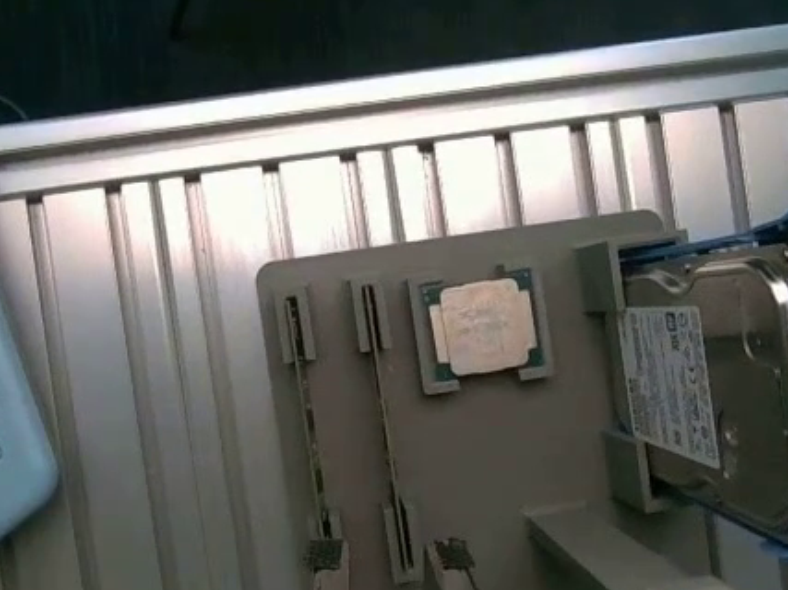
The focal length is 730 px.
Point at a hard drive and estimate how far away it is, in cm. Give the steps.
Position in the image: (752, 417)
Edges: (730, 250), (768, 535)
Apparent span = sqrt((768 - 730)^2 + (535 - 250)^2) = 288 px
True span: about 9.9 cm
Depth = focal length * true span / apparent span = 730 * 9.9 / 288 = 25.1 cm
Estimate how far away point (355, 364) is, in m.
0.361
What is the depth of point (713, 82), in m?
0.377
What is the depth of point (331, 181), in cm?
37.0
